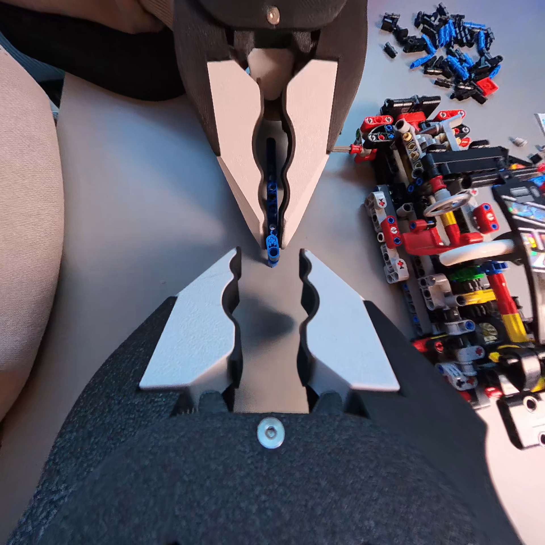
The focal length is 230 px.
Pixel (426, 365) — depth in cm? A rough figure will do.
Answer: 7
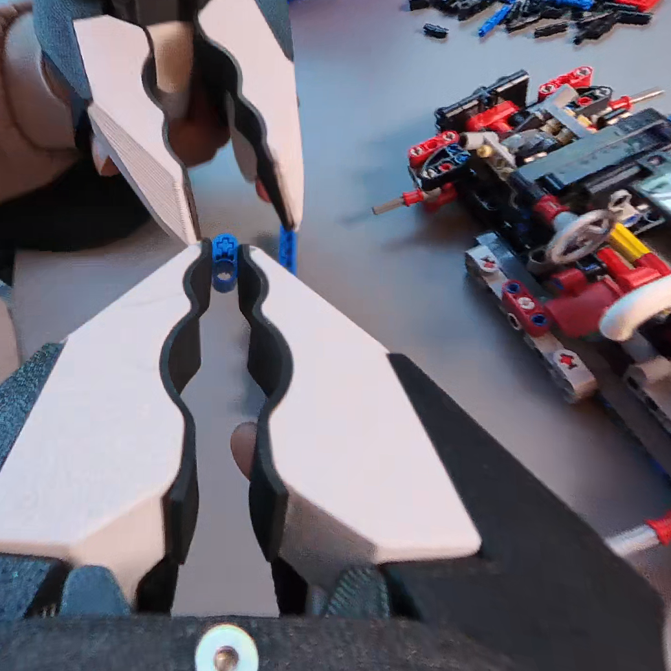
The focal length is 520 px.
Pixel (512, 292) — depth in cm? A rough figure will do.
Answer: 22
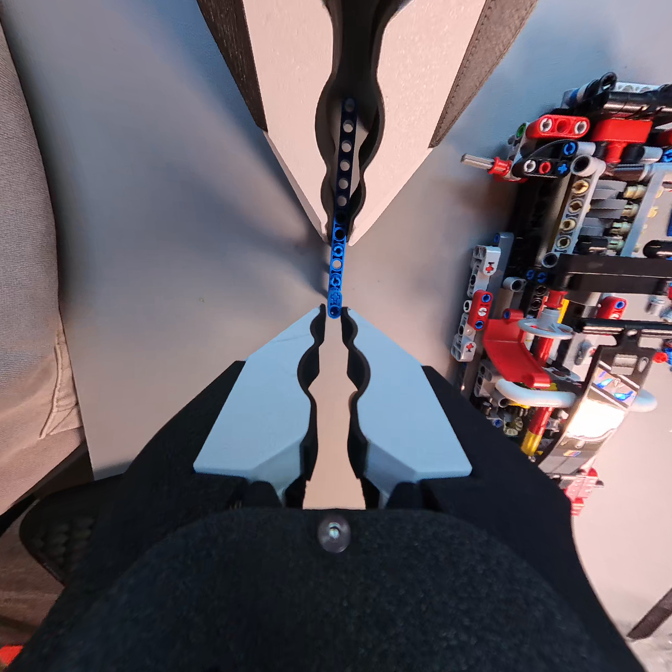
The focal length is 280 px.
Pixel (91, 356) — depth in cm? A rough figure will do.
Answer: 19
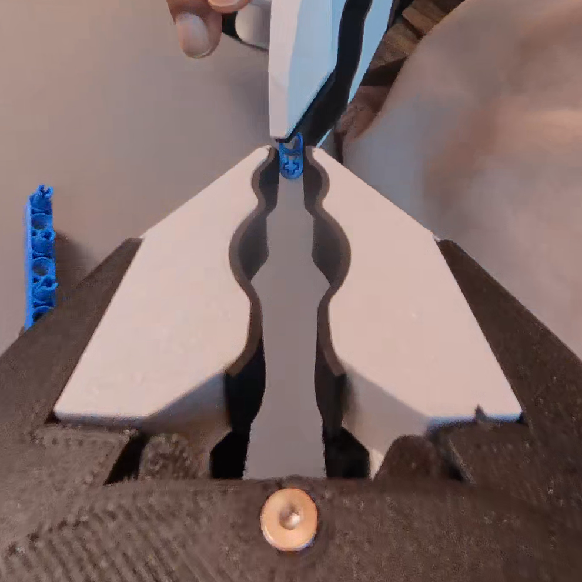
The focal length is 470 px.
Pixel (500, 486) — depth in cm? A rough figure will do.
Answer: 6
